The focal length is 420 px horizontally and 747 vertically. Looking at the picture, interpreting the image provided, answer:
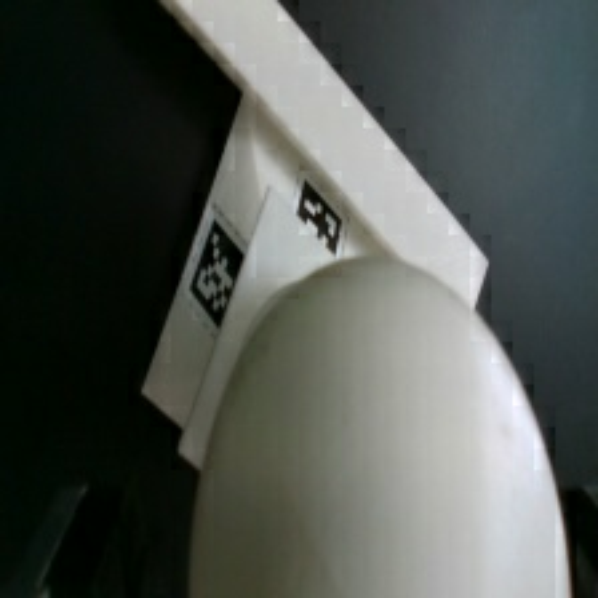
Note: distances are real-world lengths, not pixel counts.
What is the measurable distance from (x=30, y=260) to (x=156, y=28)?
0.08 m

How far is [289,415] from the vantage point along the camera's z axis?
69 mm

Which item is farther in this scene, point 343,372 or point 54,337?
point 54,337

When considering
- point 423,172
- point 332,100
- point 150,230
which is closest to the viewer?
point 332,100

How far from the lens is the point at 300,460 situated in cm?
6.6

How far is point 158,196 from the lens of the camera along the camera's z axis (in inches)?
7.31

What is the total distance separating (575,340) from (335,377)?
0.21 m

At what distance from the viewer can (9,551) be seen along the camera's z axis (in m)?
0.19

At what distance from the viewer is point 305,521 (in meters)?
0.06

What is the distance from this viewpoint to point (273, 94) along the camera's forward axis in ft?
0.53

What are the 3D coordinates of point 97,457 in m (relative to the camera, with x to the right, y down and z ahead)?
(-0.093, 0.042, 0.191)

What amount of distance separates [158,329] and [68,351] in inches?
1.50

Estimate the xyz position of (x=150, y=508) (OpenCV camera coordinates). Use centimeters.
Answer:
(-7.1, 5.6, 19.7)

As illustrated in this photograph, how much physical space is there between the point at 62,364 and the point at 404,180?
153 millimetres

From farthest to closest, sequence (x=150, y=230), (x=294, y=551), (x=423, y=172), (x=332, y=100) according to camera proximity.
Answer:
1. (x=423, y=172)
2. (x=150, y=230)
3. (x=332, y=100)
4. (x=294, y=551)

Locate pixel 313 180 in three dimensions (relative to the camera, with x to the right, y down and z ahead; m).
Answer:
(0.005, -0.028, 0.184)

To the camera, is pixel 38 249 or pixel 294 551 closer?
pixel 294 551

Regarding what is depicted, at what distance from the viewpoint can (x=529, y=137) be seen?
215 mm

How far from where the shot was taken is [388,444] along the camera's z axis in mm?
65

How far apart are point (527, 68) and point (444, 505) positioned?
19.2 cm

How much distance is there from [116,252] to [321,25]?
10.8 cm

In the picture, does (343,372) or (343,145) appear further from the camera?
(343,145)

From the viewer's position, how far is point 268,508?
65mm
